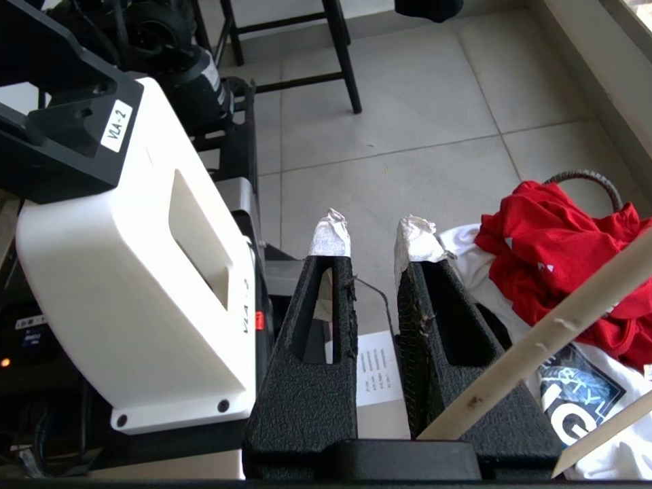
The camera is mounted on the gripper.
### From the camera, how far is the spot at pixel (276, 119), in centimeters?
Roughly 144.2 cm.

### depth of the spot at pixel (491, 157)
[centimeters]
Roughly 114.5 cm.

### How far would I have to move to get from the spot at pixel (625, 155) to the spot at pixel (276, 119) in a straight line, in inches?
Roughly 39.0 in.

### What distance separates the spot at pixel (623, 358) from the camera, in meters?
Roughly 0.466 m.

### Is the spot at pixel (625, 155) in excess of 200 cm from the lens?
No.

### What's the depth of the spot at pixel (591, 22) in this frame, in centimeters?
Roughly 107.5 cm.

